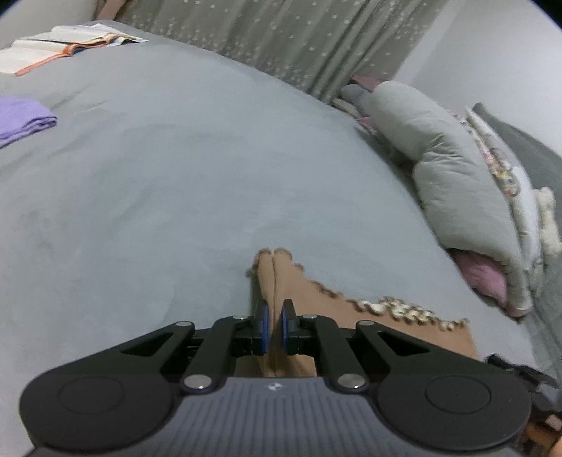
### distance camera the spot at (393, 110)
Estimated at 764mm.

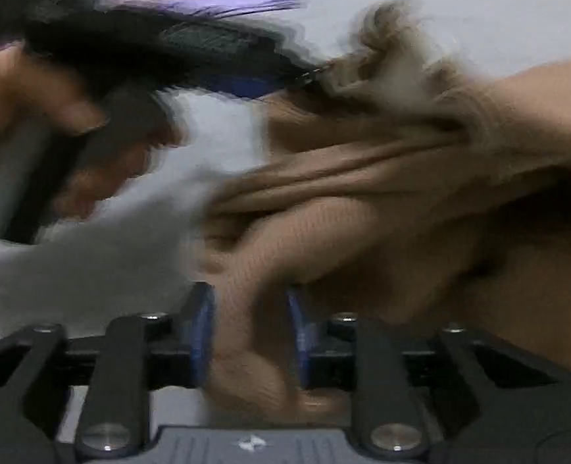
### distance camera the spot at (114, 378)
Estimated at 73mm.

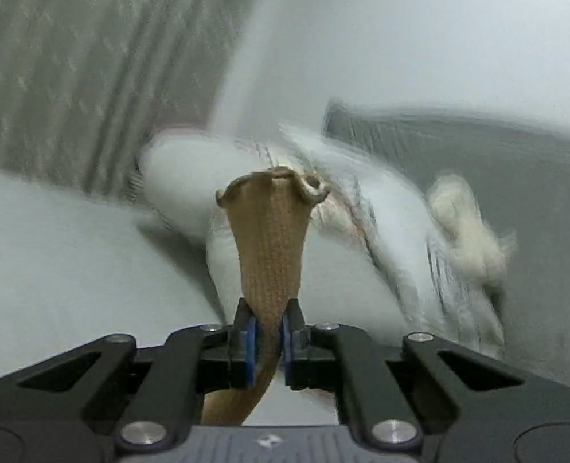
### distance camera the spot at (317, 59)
Estimated at 2049mm.

